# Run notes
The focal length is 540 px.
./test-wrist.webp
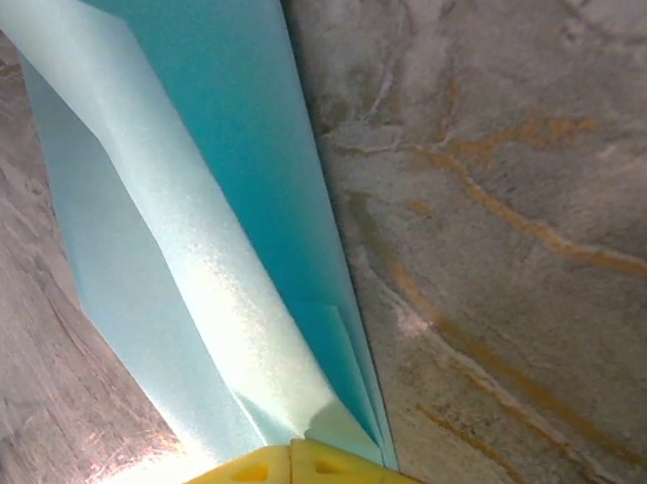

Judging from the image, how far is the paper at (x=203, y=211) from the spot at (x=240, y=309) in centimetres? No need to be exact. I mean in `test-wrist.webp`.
2
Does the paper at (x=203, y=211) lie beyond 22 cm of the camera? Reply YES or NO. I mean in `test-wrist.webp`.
NO
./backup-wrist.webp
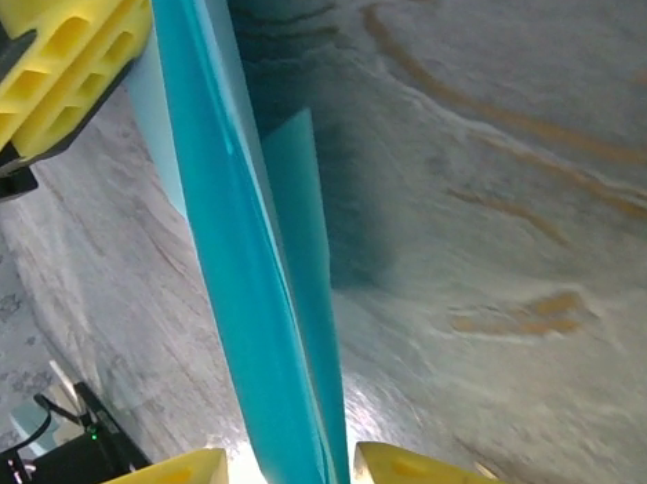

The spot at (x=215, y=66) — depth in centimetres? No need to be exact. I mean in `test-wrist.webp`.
8
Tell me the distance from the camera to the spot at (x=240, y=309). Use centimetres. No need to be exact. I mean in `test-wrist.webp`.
9
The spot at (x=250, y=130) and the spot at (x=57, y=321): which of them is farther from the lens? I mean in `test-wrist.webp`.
spot at (x=57, y=321)
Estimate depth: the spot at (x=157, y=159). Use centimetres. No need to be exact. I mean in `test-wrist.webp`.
10
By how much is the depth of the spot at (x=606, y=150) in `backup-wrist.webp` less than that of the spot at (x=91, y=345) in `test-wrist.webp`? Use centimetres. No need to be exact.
9
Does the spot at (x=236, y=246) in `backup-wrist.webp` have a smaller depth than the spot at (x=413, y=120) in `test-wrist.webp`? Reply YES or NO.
NO
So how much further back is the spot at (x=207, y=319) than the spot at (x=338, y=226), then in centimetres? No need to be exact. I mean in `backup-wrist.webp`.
7
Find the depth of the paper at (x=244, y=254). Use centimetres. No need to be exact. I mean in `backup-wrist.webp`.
9
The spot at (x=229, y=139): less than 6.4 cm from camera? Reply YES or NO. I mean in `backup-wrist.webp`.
NO
